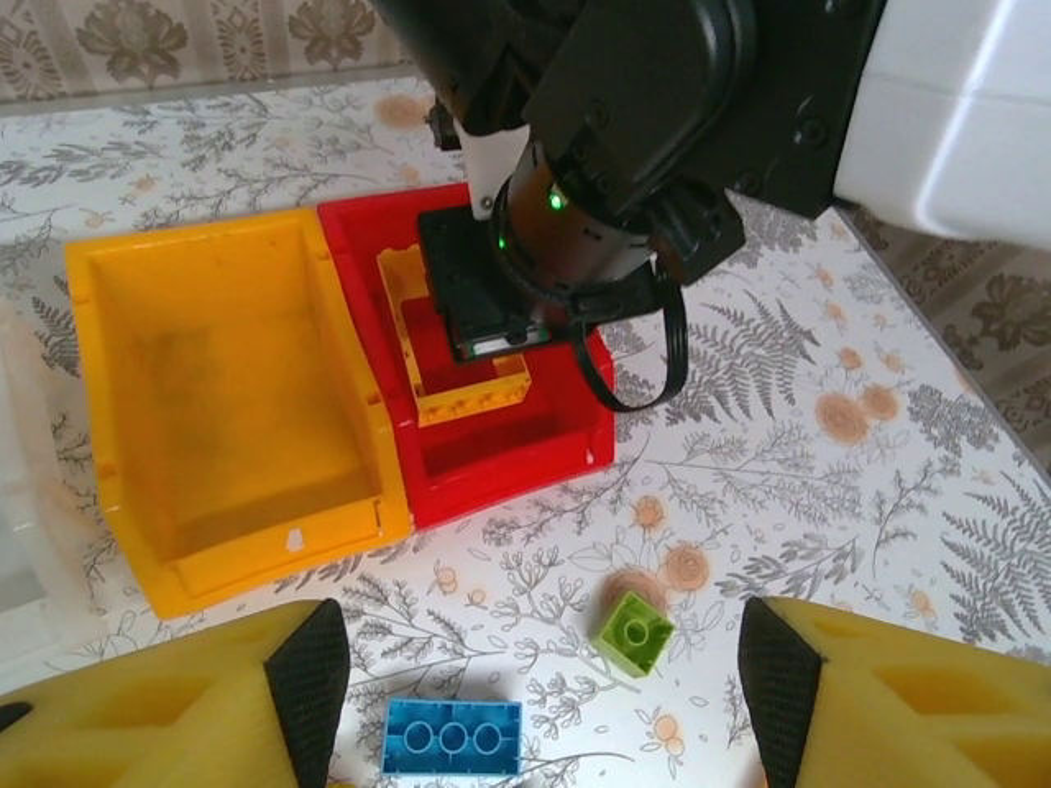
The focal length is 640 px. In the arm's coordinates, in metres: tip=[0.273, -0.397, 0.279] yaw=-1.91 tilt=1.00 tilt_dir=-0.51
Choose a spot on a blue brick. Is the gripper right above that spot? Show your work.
Blue brick: at (432, 737)
Spot straight below the gripper: (413, 722)
Error right in the image ≈ 0.009 m
Error up in the image ≈ -0.006 m
Image right, in the arm's axes = (cos(yaw), sin(yaw)) = (cos(-1.91), sin(-1.91)) = (-0.333, -0.943)
Image up, in the arm's axes = (-sin(yaw), cos(yaw)) = (0.943, -0.333)
Move = error right · image right + error up · image up = 0.009 · (-0.333, -0.943) + (-0.006) · (0.943, -0.333) = (-0.009, -0.006) m
New position = tip + move = (0.273, -0.397) + (-0.009, -0.006) = (0.264, -0.403) m
Length of the move = √((-0.009)² + (-0.006)²) = 0.011 m
Lined up (within 0.02 m)? 0.011 < 0.02, so yes
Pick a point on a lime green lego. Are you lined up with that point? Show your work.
Lime green lego: at (633, 639)
Spot straight below the gripper: (413, 722)
Error right in the image ≈ 0.113 m
Error up in the image ≈ 0.041 m
Image right, in the arm's axes = (cos(yaw), sin(yaw)) = (cos(-1.91), sin(-1.91)) = (-0.333, -0.943)
Image up, in the arm's axes = (-sin(yaw), cos(yaw)) = (0.943, -0.333)
Move = error right · image right + error up · image up = 0.113 · (-0.333, -0.943) + 0.041 · (0.943, -0.333) = (0.001, -0.120) m
New position = tip + move = (0.273, -0.397) + (0.001, -0.120) = (0.274, -0.517) m
Length of the move = √(0.001² + (-0.120)²) = 0.120 m
Lined up (within 0.02 m)? 0.120 ≥ 0.02, so no
